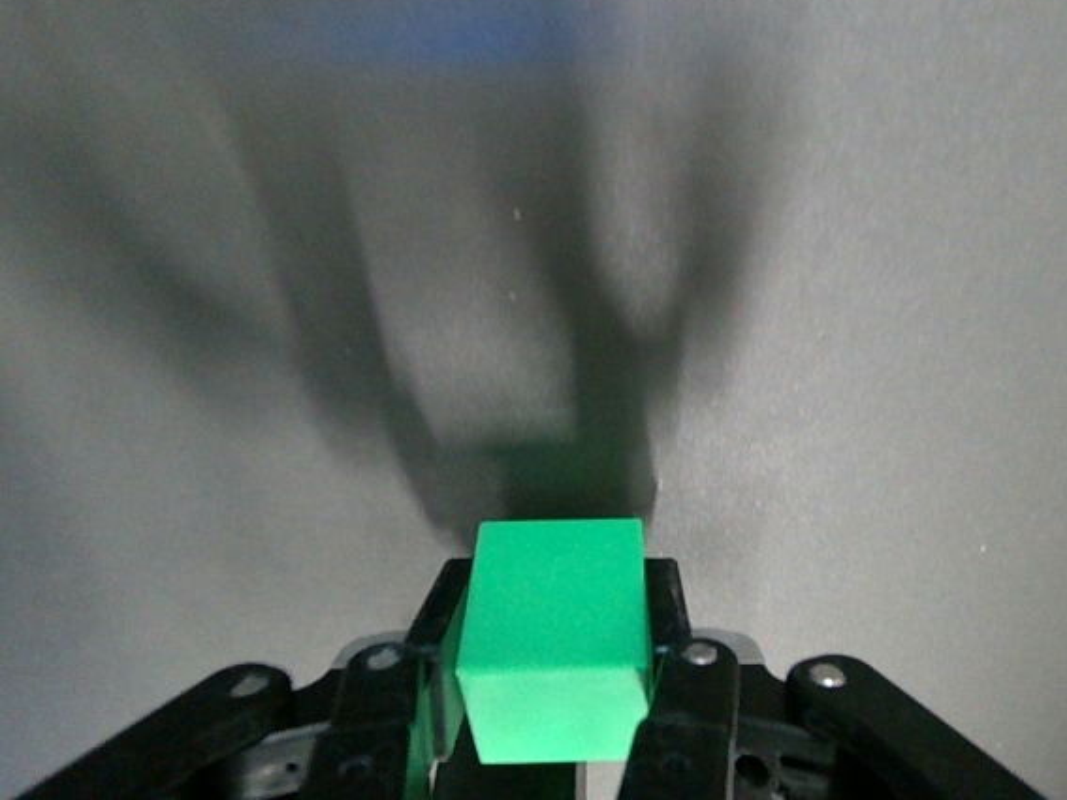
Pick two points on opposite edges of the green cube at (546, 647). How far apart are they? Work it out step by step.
Real size ≈ 4.6 cm
Edge pixels: (544, 519), (549, 762)
Size in the image = sqrt((549 - 544)^2 + (762 - 519)^2) = 243 px
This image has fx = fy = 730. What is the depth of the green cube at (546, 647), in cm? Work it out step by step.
Depth = focal length * real size / size in the image = 730 * 4.6 / 243 = 13.8 cm
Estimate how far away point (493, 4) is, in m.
0.108
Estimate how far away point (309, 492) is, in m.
0.159
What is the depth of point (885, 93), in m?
0.117
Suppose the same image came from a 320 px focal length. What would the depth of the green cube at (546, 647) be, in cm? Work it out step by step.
Depth = focal length * real size / size in the image = 320 * 4.6 / 243 = 6.1 cm
